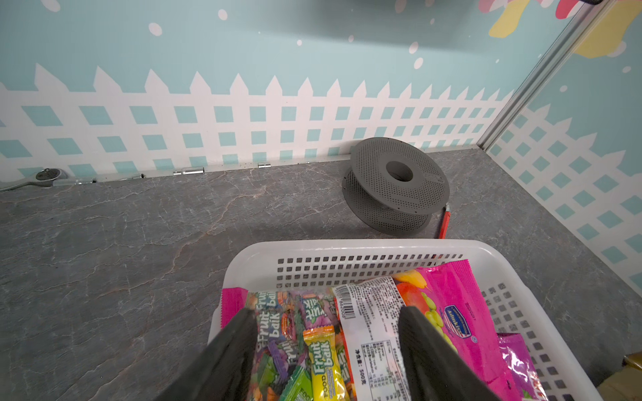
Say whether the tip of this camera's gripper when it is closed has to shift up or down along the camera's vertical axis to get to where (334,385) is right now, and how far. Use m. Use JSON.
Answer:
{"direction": "down", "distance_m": 0.081}

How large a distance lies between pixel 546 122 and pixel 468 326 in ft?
2.208

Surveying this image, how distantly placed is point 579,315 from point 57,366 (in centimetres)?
73.1

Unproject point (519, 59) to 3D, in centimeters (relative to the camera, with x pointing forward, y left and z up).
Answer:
(56.0, -48.7, 31.6)

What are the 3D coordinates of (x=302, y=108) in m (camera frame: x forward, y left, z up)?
(0.456, 0.045, 0.164)

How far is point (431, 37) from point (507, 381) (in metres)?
0.511

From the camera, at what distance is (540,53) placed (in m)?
0.569

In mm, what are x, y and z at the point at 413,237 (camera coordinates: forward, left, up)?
(428, -170, -77)

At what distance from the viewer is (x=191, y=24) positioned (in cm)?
31.1

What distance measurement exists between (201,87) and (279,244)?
0.962 ft

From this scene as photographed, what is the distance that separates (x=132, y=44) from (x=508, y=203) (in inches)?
30.84

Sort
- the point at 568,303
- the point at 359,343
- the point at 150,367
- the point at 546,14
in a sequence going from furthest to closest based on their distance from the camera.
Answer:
the point at 546,14, the point at 568,303, the point at 150,367, the point at 359,343

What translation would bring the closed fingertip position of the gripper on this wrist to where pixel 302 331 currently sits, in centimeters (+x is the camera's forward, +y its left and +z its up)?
(9.0, 1.8, -5.6)

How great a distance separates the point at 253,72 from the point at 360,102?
9.03 inches

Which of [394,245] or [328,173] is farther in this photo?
[328,173]

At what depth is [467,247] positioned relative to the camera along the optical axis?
0.296 m

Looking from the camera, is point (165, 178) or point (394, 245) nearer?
point (394, 245)

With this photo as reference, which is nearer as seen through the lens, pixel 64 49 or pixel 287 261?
pixel 287 261

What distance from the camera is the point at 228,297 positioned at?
19.9 centimetres

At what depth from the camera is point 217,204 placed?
0.389m

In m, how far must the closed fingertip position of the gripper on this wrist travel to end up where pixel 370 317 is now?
0.124

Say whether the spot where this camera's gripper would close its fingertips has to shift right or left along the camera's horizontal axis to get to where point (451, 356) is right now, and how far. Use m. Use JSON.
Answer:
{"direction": "right", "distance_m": 0.037}

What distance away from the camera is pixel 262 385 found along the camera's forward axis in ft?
0.529

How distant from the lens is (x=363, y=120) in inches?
20.94

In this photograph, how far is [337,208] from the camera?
436mm

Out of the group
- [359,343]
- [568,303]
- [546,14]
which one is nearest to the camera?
[359,343]

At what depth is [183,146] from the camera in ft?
1.396
